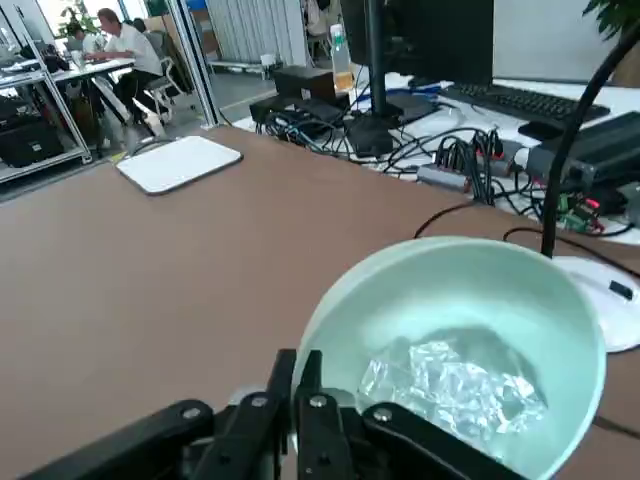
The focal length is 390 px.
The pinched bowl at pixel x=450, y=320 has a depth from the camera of 18.7 centimetres.
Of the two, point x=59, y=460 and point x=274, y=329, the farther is point x=274, y=329.
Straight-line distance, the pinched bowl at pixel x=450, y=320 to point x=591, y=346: 5.7 centimetres.
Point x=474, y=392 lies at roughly 18.3 centimetres from the camera.
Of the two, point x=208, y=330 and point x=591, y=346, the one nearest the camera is point x=591, y=346.
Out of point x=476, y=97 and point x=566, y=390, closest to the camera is point x=566, y=390.
